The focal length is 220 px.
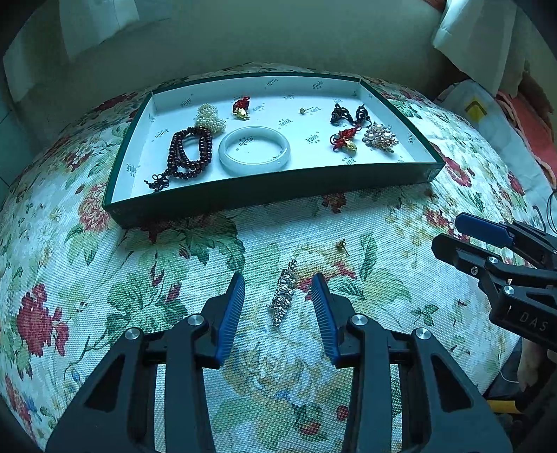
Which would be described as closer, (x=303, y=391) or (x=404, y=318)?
(x=303, y=391)

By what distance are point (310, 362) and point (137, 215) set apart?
0.161 meters

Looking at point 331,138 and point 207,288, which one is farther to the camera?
point 331,138

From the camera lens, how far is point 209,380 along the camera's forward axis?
0.104 meters

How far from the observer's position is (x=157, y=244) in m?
0.148

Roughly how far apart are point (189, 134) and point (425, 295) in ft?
0.928

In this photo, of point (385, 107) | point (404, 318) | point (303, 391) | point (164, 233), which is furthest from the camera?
point (385, 107)

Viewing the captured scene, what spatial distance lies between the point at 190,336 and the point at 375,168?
0.570ft

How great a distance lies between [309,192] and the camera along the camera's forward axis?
176 mm

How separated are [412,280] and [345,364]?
12.0cm

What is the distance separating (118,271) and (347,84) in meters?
0.391

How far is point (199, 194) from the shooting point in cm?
14.2

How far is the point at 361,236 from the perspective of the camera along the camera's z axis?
6.54 inches

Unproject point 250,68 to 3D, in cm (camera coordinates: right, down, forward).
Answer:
(-5.8, -32.4, 35.5)

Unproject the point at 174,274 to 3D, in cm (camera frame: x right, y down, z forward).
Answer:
(-7.3, 3.4, 13.8)

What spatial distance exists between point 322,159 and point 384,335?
178 millimetres

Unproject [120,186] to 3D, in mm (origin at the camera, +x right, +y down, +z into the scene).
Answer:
(-138, -35, 150)

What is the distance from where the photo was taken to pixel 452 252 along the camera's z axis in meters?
0.107

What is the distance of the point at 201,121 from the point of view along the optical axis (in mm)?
204

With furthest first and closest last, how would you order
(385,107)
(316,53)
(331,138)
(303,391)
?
(316,53), (385,107), (331,138), (303,391)

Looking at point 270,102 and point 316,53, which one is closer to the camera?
point 270,102

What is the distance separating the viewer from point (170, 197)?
0.136 m

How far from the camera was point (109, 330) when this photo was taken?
0.108 m
